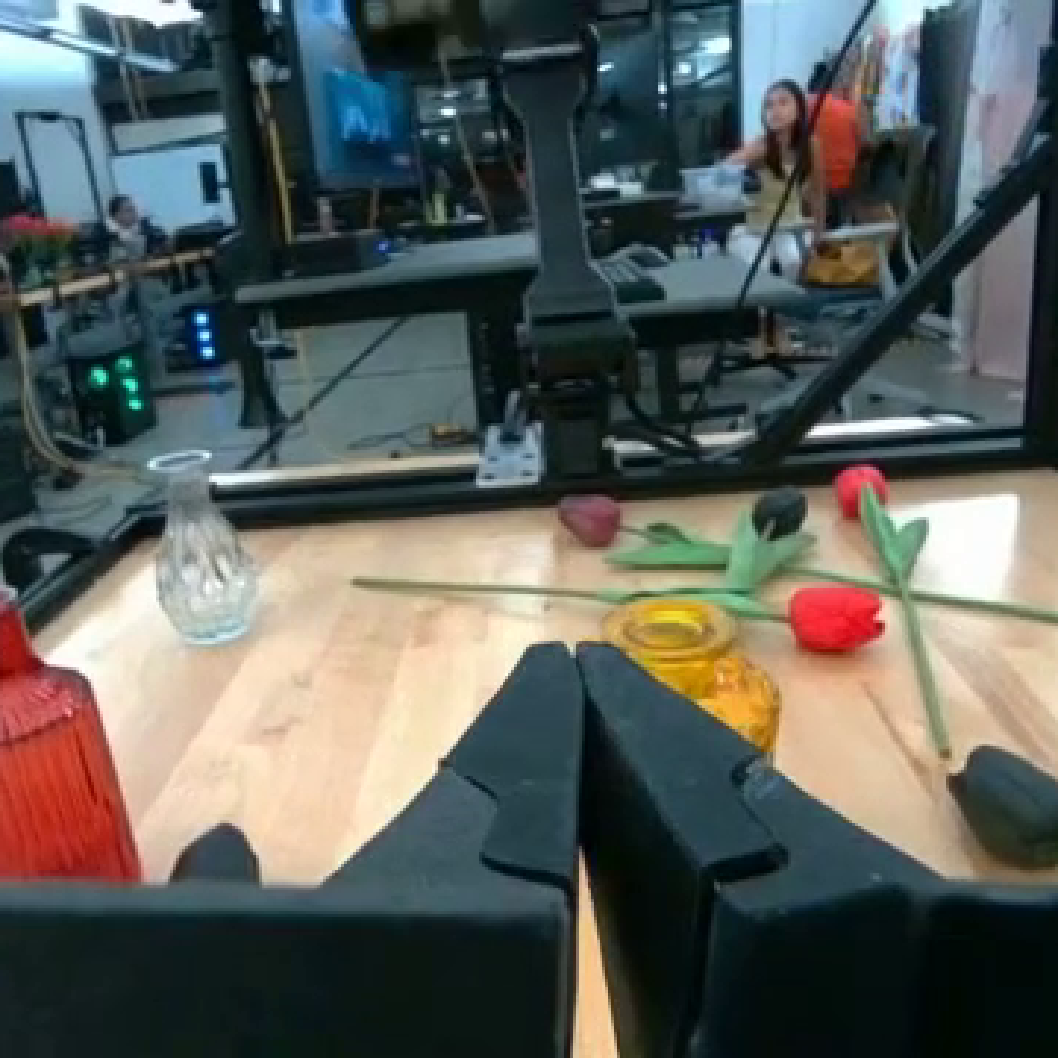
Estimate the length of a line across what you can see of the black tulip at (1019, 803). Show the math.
True size ≈ 3.3 cm
Opposite edges: (981, 842), (1047, 775)
Apparent size = √((1047 − 981)² + (842 − 775)²) = 94 px
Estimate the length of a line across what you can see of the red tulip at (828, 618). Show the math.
True size ≈ 4.3 cm
Opposite edges: (789, 618), (877, 618)
Apparent size = 877 − 789 = 88 px
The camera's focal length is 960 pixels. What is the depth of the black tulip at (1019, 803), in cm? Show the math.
Depth = focal length × true size / apparent size = 960 × 3.3 / 94 = 33.7 cm
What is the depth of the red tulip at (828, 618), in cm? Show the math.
Depth = focal length × true size / apparent size = 960 × 4.3 / 88 = 46.9 cm
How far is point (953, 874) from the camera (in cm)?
33.7
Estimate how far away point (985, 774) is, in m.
0.342
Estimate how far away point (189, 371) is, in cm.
596.1
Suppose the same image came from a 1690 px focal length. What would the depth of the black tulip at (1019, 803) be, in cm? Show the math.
Depth = focal length × true size / apparent size = 1690 × 3.3 / 94 = 59.3 cm
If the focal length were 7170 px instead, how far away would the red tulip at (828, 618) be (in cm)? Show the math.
Depth = focal length × true size / apparent size = 7170 × 4.3 / 88 = 350.4 cm
